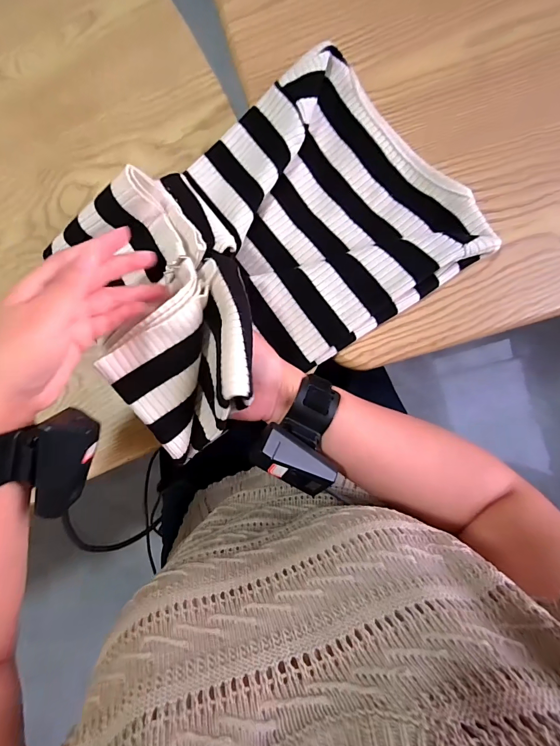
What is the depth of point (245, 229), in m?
0.254
